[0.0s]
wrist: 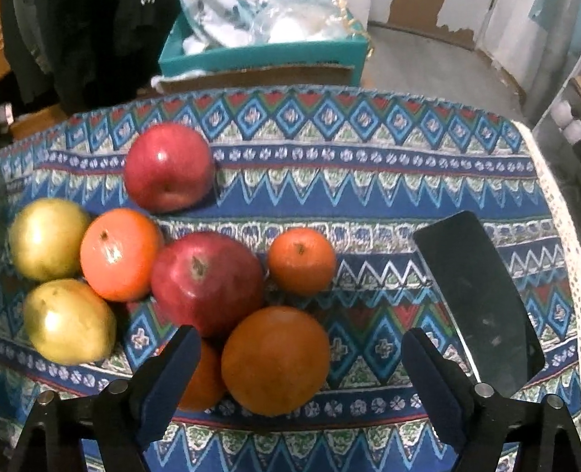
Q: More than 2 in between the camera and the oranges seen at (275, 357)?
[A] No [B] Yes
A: [B]
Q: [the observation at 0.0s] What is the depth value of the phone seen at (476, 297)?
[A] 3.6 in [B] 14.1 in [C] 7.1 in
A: [C]
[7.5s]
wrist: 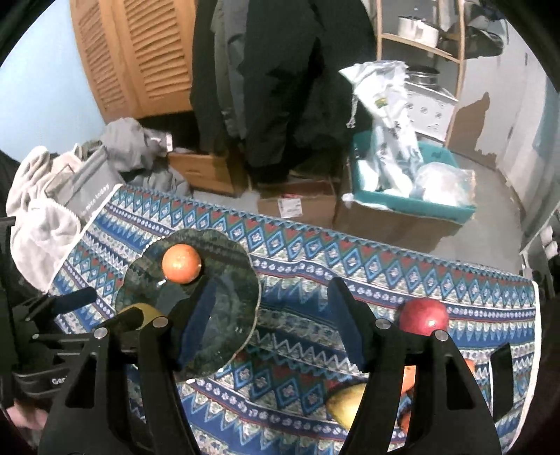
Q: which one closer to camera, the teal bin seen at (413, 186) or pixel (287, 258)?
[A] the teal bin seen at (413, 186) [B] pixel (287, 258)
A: [B]
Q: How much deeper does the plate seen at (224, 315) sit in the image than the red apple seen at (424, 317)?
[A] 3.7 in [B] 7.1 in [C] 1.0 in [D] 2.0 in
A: [A]
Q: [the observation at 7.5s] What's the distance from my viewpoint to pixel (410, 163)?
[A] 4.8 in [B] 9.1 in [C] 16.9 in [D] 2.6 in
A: [C]
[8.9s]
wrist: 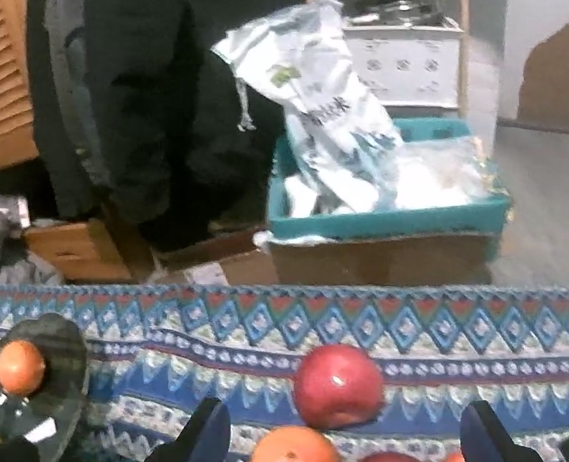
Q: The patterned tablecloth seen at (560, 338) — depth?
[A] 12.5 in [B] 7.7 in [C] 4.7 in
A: [A]
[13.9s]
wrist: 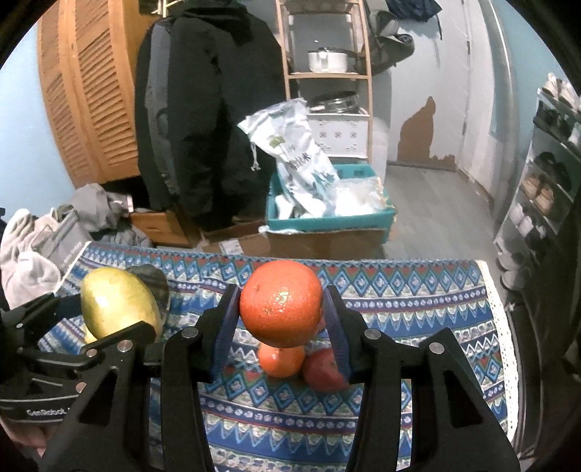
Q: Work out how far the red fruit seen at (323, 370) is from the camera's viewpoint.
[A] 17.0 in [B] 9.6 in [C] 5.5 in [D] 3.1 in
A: [B]
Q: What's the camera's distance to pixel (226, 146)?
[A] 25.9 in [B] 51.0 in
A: [A]
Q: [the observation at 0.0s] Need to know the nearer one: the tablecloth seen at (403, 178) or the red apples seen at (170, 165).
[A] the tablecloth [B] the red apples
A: [B]
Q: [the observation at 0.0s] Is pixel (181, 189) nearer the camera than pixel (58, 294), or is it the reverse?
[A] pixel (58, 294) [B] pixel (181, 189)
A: [A]
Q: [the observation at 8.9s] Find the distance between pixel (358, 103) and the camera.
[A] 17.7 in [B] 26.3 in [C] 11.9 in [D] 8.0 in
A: [B]
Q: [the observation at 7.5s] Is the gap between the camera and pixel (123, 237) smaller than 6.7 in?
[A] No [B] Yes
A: [A]
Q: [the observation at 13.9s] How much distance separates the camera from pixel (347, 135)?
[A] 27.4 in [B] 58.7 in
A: [A]
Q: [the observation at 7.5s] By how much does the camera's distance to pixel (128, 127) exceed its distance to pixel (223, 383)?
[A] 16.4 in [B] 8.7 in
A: [A]
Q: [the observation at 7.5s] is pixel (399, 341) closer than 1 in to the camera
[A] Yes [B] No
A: [B]
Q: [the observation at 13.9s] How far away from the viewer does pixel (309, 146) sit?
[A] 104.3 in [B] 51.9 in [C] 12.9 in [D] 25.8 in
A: [D]
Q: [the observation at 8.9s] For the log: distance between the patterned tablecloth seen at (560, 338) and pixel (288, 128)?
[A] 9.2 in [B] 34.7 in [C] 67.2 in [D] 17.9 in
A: [D]
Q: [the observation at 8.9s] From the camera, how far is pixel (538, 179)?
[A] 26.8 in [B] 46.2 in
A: [B]
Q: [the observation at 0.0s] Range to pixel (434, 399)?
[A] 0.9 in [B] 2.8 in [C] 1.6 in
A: [B]
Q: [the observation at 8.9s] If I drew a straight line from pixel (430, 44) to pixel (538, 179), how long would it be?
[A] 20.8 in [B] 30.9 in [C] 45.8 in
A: [B]
